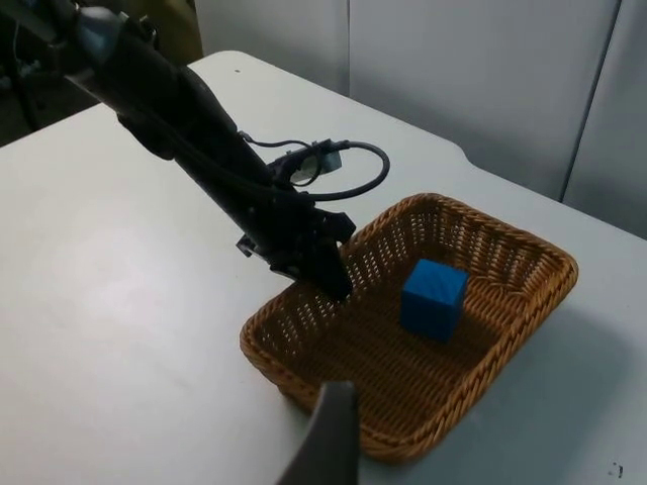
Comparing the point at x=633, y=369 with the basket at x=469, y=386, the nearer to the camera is the basket at x=469, y=386.
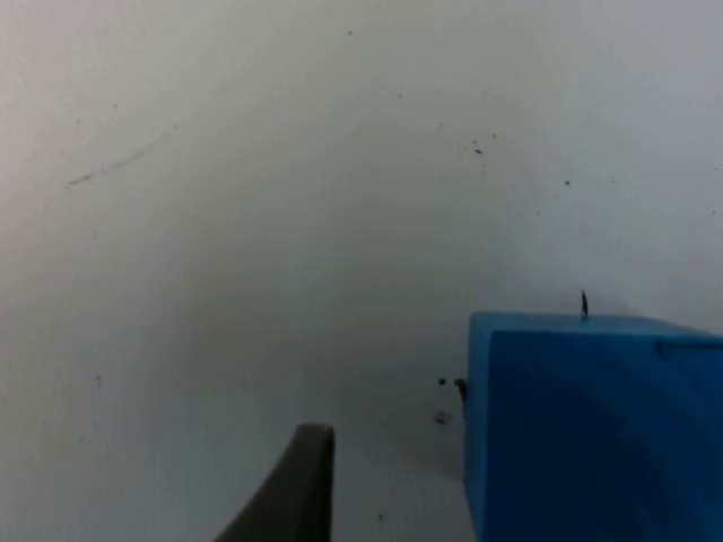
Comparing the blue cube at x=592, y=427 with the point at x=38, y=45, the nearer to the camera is the blue cube at x=592, y=427.
